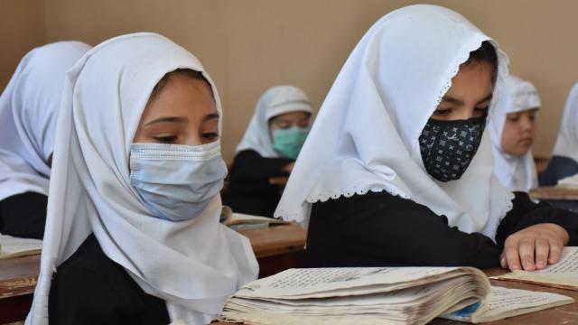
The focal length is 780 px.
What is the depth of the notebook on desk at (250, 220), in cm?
279.3
